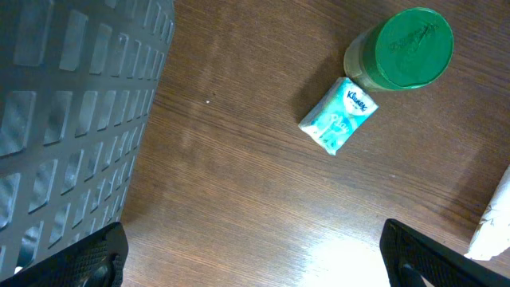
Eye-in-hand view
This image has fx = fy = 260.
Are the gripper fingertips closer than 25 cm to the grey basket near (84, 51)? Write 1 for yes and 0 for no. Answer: 1
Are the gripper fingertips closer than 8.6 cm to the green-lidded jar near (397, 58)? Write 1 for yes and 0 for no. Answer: 0
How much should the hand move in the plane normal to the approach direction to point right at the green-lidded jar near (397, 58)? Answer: right by 12.0 cm, then up by 4.1 cm
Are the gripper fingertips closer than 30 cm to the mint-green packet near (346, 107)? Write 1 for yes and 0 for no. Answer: 1
